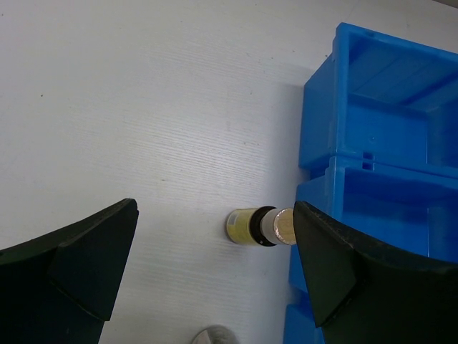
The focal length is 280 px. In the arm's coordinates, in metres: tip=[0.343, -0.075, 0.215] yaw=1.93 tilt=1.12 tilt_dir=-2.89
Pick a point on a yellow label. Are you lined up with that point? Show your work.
Yellow label: at (237, 223)
Going straight down, the gripper lands at: (183, 224)
Gap right in the image: about 0.053 m
Gap up in the image: about -0.001 m
Image right, in the arm's axes = (cos(yaw), sin(yaw)) = (cos(1.93), sin(1.93)) = (-0.352, 0.936)
Image up, in the arm's axes = (-sin(yaw), cos(yaw)) = (-0.936, -0.352)
Move = gap right * image right + gap up * image up = 0.053 * (-0.352, 0.936) + (-0.001) * (-0.936, -0.352) = (-0.018, 0.050) m
New position = tip + move = (0.343, -0.075) + (-0.018, 0.050) = (0.325, -0.025) m
Length of the move = sqrt((-0.018)^2 + 0.050^2) = 0.053 m
Lined up (within 0.02 m)? 0.053 >= 0.02, so no
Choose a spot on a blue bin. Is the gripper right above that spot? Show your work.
Blue bin: at (381, 100)
Going straight down, the gripper lands at: (183, 224)
Gap right in the image: about 0.289 m
Gap up in the image: about 0.189 m
Image right, in the arm's axes = (cos(yaw), sin(yaw)) = (cos(1.93), sin(1.93)) = (-0.352, 0.936)
Image up, in the arm's axes = (-sin(yaw), cos(yaw)) = (-0.936, -0.352)
Move = gap right * image right + gap up * image up = 0.289 * (-0.352, 0.936) + 0.189 * (-0.936, -0.352) = (-0.279, 0.204) m
New position = tip + move = (0.343, -0.075) + (-0.279, 0.204) = (0.064, 0.129) m
Length of the move = sqrt((-0.279)^2 + 0.204^2) = 0.346 m
Lined up (within 0.02 m)? 0.346 >= 0.02, so no
